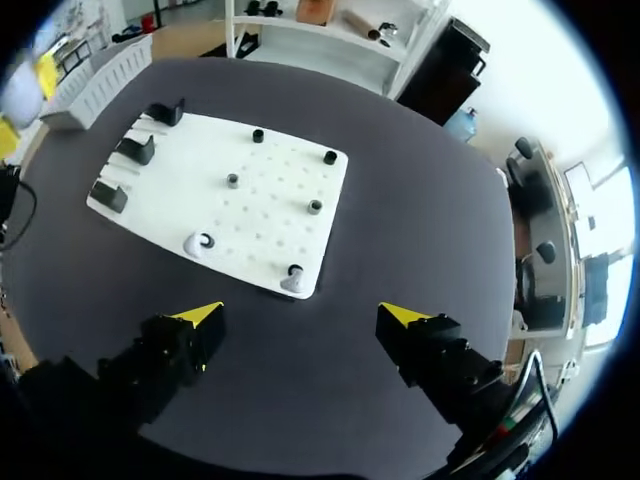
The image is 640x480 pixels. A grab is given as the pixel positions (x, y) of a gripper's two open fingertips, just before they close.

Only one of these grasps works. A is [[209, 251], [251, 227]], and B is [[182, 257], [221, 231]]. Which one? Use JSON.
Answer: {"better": "B", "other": "finger_hits_object"}

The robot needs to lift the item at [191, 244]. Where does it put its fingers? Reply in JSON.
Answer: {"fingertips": [[178, 259], [230, 236]]}

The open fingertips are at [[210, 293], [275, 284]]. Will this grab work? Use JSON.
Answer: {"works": false, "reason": "finger_hits_object"}

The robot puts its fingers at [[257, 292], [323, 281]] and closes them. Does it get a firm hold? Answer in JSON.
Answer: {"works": true}

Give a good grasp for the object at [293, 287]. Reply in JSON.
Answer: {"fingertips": [[279, 265], [302, 303]]}

